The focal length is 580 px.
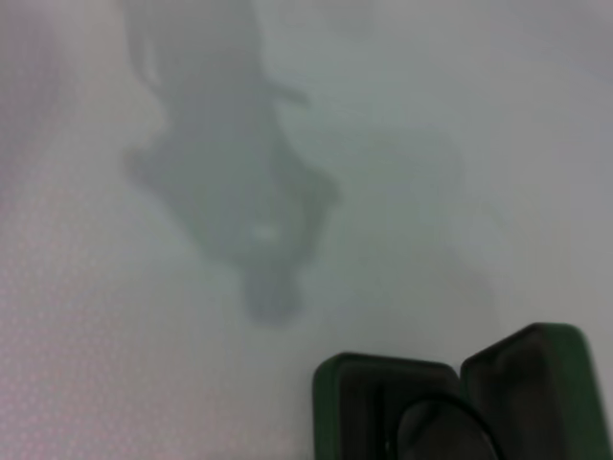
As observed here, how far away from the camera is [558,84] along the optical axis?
0.456m

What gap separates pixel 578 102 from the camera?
0.460m

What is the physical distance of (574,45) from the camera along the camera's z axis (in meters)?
0.499

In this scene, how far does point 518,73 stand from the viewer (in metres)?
0.425

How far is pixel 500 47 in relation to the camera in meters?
0.430

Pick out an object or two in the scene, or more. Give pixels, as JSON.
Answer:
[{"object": "thin black-framed glasses", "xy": [442, 428]}]

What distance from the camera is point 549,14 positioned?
19.58 inches
